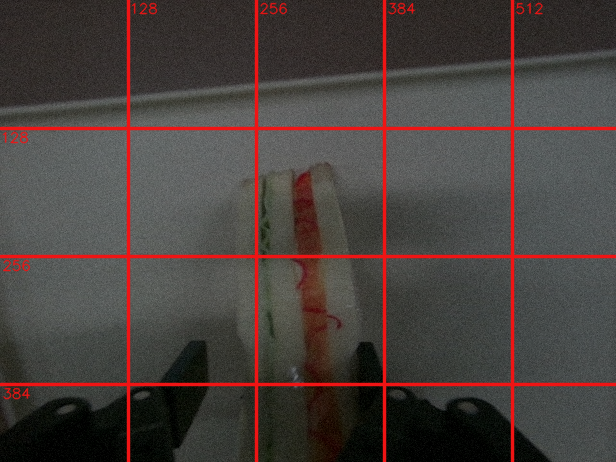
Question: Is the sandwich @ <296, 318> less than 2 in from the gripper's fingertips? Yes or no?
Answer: Yes

